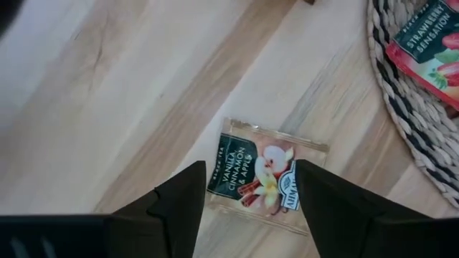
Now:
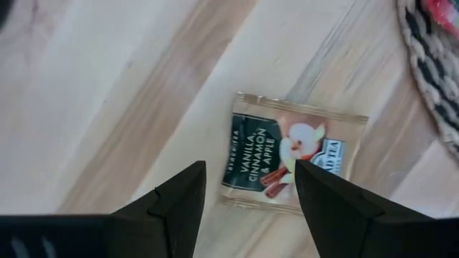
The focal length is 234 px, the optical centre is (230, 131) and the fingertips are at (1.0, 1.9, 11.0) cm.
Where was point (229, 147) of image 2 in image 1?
[216, 160]
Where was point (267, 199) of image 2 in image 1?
[243, 207]
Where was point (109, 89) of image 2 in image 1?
[144, 113]
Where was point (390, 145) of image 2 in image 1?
[371, 167]
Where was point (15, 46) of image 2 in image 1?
[81, 81]
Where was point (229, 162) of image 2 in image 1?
[214, 172]
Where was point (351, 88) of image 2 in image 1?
[336, 119]
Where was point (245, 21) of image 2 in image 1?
[251, 65]
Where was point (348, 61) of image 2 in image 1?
[333, 98]
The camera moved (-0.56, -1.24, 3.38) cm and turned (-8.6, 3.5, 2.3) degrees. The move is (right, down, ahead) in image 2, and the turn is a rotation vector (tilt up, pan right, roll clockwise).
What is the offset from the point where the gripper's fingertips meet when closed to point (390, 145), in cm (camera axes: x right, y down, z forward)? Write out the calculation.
In image 1: (371, 167)
Lens distortion: small
Without the rotation = (371, 167) rotated by (8.6, -3.5, -2.3) degrees = (352, 126)
Parallax in x = 352 - 390 = -38 px
Pixels from centre = 352 - 230 = 122 px
Depth = (focal length * move right - pixels from centre * move ahead) / parallax = (234 * (-0.56) - 122 * 3.38) / (-38) = (-131.04 - 412.36) / (-38) = -543.4 / (-38) = 14.3 cm
Right of the camera = (x - centre x) * depth / focal length = (390 - 230) * 14.3 / 234 = 9.8 cm
Down from the camera = (y - centre y) * depth / focal length = (145 - 131) * 14.3 / 234 = 0.9 cm
Offset = (right, down, depth) - fingertips = (9.8, 0.9, 14.3) - (1.0, 1.9, 11.0) = (8.8, -1.0, 3.3) cm
Would the fingertips close on that exact spot? no
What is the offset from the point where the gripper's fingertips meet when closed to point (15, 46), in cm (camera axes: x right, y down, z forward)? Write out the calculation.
In image 1: (81, 81)
Lens distortion: small
Without the rotation = (81, 81) rotated by (8.6, -3.5, -2.3) degrees = (50, 47)
Parallax in x = 50 - 15 = 35 px
Pixels from centre = 50 - 230 = -180 px
Depth = (focal length * move right - pixels from centre * move ahead) / parallax = (234 * (-0.56) - (-180) * 3.38) / 35 = (-131.04 - (-608.4)) / 35 = 477.36 / 35 = 13.6 cm
Right of the camera: about -12.7 cm
Down from the camera: about -5.0 cm
Offset = (right, down, depth) - fingertips = (-12.7, -5.0, 13.6) - (1.0, 1.9, 11.0) = (-13.7, -6.9, 2.6) cm
Would the fingertips close on that exact spot? no
